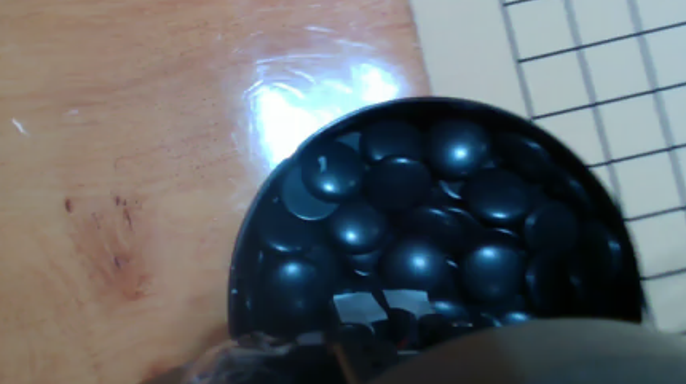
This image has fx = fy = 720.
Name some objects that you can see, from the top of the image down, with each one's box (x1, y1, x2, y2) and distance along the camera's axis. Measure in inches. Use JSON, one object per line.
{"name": "black bowl", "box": [228, 97, 645, 336], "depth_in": 9.4}
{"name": "black go stone", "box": [359, 120, 424, 163], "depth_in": 9.6}
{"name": "black go stone", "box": [426, 121, 490, 180], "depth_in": 9.5}
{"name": "black go stone", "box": [495, 132, 554, 182], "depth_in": 9.3}
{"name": "black go stone", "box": [300, 142, 365, 202], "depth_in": 9.5}
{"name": "black go stone", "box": [364, 156, 431, 212], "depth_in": 9.5}
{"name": "black go stone", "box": [281, 166, 338, 221], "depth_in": 9.5}
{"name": "black go stone", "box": [463, 169, 531, 226], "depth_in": 9.4}
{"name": "black go stone", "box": [327, 201, 388, 255], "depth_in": 9.5}
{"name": "black go stone", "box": [523, 201, 579, 250], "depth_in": 9.3}
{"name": "black go stone", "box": [254, 202, 321, 253], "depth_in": 9.4}
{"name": "black go stone", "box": [378, 236, 453, 292], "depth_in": 9.4}
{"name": "black go stone", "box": [461, 239, 525, 304], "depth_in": 9.3}
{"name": "black go stone", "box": [345, 250, 383, 276], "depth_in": 9.5}
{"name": "black go stone", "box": [258, 253, 338, 335], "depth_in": 9.4}
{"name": "black go stone", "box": [525, 253, 574, 315], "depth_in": 9.2}
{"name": "black go stone", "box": [431, 300, 471, 320], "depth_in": 9.3}

